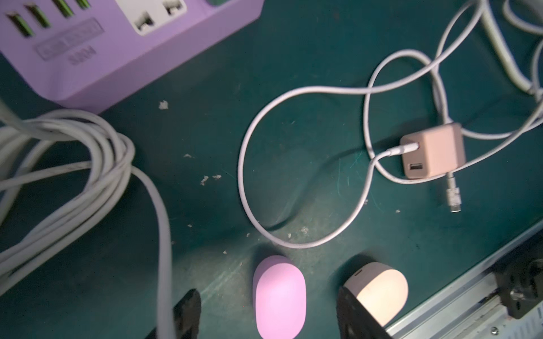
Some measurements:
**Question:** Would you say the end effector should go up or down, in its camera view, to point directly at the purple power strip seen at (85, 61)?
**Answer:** Up

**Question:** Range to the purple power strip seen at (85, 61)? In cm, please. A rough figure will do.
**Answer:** About 11 centimetres

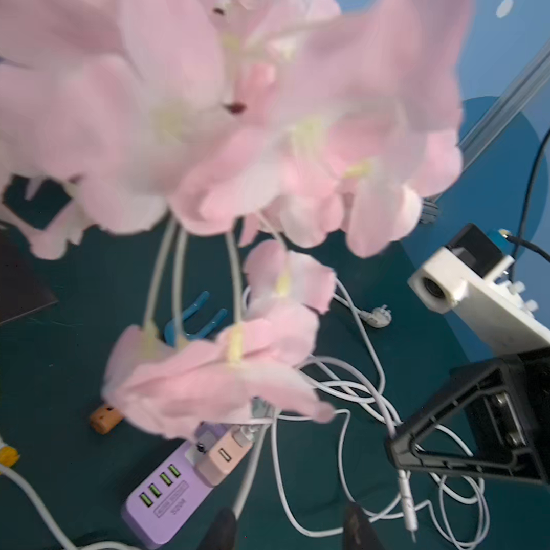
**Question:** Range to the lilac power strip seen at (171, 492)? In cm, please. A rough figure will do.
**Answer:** About 30 centimetres

